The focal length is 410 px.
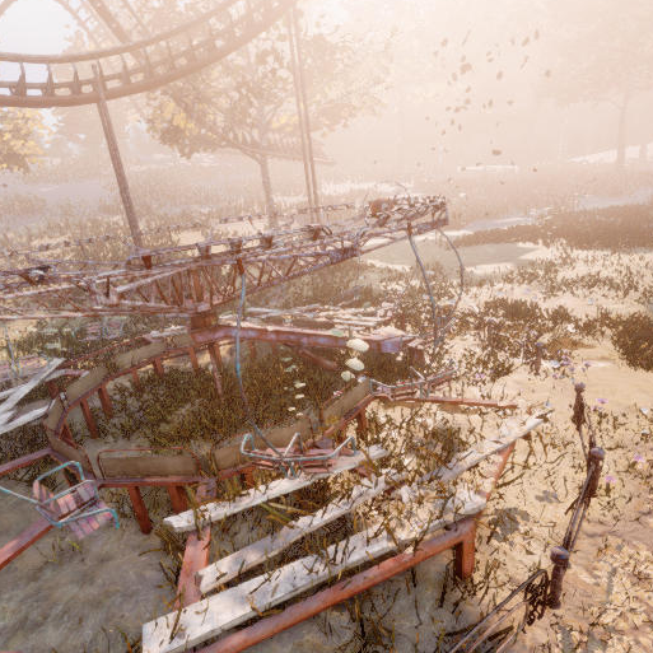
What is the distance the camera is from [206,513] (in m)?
5.01

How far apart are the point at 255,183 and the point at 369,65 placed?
1174 inches

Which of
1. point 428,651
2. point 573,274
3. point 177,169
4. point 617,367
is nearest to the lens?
point 428,651

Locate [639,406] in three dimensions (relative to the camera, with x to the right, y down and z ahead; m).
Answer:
(5.71, 1.49, 7.59)

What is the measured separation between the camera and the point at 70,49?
69226 millimetres

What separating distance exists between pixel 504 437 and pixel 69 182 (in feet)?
211

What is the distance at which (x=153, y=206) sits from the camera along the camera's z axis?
4382 cm

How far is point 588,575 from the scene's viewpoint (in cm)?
445

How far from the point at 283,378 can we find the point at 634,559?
6.86 m

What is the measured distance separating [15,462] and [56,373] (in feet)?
14.8

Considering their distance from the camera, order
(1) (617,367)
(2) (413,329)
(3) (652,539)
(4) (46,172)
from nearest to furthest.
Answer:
(3) (652,539), (1) (617,367), (2) (413,329), (4) (46,172)

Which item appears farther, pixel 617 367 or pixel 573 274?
pixel 573 274

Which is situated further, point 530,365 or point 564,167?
point 564,167

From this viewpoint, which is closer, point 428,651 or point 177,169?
point 428,651

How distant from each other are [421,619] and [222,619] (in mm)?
2114

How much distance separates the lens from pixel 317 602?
12.4 ft

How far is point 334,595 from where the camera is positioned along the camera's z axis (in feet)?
12.6

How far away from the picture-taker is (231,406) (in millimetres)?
8624

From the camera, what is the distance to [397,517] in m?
4.46

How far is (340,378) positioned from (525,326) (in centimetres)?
589

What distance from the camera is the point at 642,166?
64.5 meters

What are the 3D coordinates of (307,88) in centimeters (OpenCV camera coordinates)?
(-141, -1664, 2957)

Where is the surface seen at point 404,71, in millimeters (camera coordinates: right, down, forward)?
(9010, -29768, 49973)
